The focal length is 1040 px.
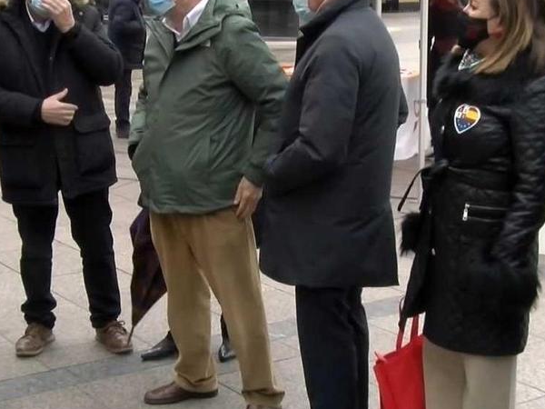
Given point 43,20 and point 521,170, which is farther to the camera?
point 43,20

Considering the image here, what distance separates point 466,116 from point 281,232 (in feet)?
2.63

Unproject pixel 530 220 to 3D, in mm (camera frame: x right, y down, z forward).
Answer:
(726, 44, 3031)

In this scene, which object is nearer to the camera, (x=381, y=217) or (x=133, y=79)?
(x=381, y=217)

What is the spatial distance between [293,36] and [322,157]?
77.6 ft

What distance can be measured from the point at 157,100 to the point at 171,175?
30 centimetres

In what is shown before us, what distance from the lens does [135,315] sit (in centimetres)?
486

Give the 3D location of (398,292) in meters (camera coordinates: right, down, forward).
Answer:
(0.70, 0.49, 5.93)

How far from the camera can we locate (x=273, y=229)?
11.8 feet

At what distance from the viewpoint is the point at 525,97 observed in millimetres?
2996

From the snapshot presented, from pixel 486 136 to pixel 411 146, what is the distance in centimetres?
639

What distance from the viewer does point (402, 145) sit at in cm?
931

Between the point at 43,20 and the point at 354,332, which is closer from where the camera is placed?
the point at 354,332

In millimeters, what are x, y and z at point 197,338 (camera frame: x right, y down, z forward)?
(-306, 547, 4256)

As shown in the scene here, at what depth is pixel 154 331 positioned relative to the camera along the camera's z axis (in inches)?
206

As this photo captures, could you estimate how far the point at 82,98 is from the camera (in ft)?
15.2

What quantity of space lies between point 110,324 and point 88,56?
130 centimetres

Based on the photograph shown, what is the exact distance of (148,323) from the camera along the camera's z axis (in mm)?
5343

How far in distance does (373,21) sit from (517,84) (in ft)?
2.10

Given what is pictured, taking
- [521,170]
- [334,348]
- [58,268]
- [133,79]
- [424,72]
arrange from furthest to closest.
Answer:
1. [133,79]
2. [424,72]
3. [58,268]
4. [334,348]
5. [521,170]

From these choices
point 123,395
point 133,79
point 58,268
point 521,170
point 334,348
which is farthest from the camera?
point 133,79

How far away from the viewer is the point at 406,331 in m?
5.18

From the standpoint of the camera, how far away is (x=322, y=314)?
11.8 ft
